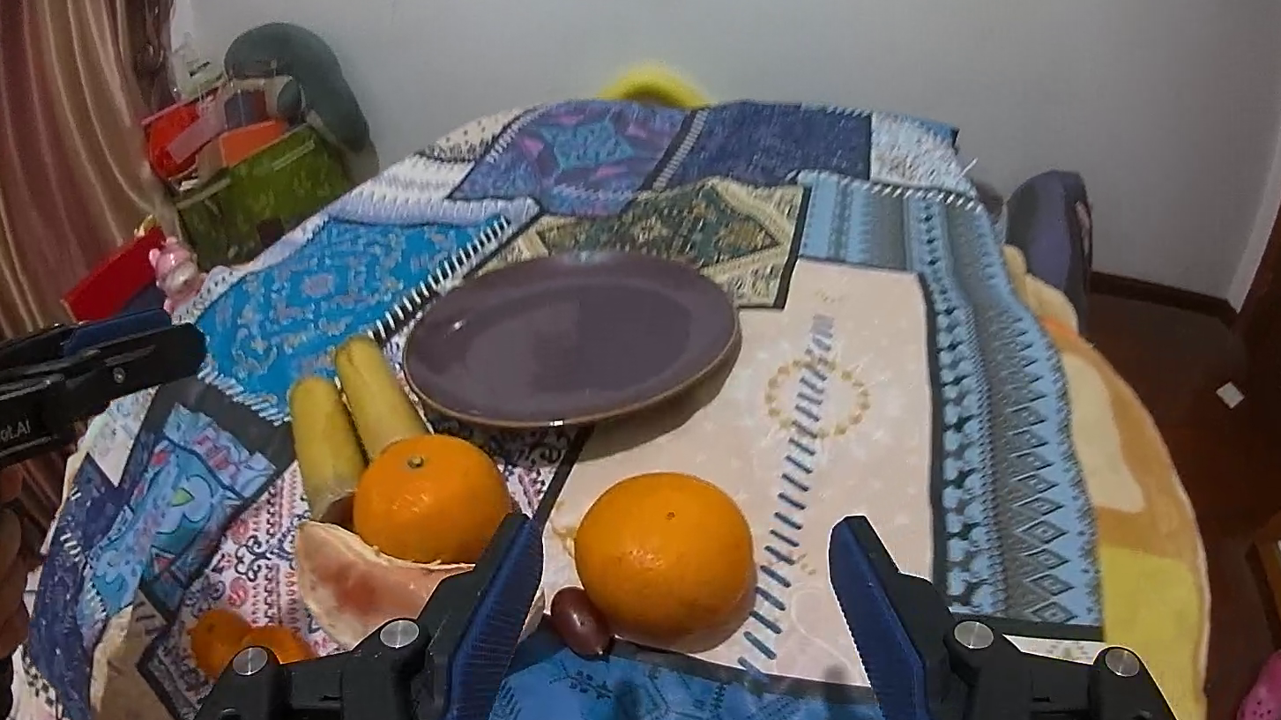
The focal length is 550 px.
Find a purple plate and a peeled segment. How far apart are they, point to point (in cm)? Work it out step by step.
Purple plate: at (563, 340), depth: about 32.1 cm
Peeled segment: at (353, 587), depth: about 16.9 cm
Difference across the image: about 11.7 cm
Depth difference = 32.1 - 16.9 = 15.2 cm
Straight-line distance = sqrt(difference across the image^2 + depth difference^2) = sqrt(11.7^2 + 15.2^2) = 19.2 cm
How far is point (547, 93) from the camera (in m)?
1.267
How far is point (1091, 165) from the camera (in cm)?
111.4
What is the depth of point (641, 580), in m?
0.173
